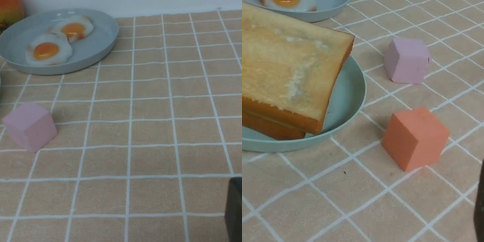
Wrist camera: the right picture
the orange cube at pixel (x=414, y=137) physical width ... 5.4 centimetres.
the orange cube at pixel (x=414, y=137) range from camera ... 34.6 centimetres.
